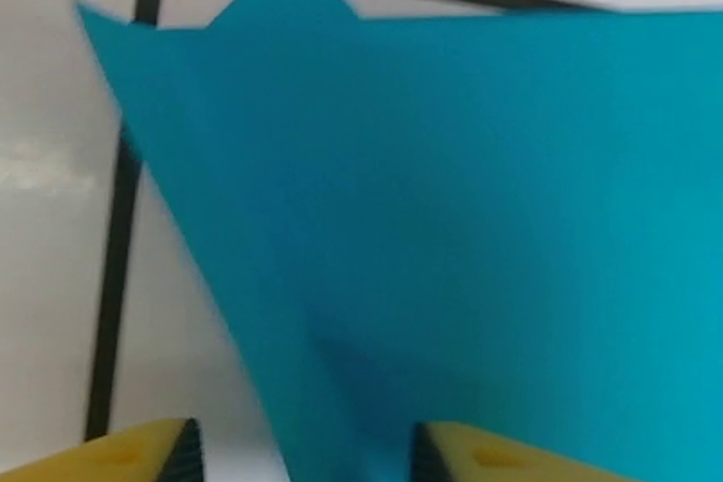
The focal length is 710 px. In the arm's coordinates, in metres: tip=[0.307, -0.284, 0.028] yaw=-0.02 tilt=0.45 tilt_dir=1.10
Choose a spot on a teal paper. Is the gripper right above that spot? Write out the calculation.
Teal paper: at (493, 223)
Where the gripper would land: (281, 402)
Gap right in the picture ≈ 0.034 m
Gap up in the picture ≈ 0.029 m
Picture right, in the arm's axes = (cos(yaw), sin(yaw)) = (cos(-0.02), sin(-0.02)) = (1.000, -0.020)
Picture up, in the arm's axes = (-sin(yaw), cos(yaw)) = (0.020, 1.000)
Move = gap right × picture right + gap up × picture up = 0.034 × (1.000, -0.020) + 0.029 × (0.020, 1.000) = (0.035, 0.028) m
Goal = tip + move = (0.307, -0.284) + (0.035, 0.028) = (0.342, -0.256) m
Length of the move = √(0.035² + 0.028²) = 0.045 m
Lined up (within 0.02 m)? 0.045 ≥ 0.02, so no
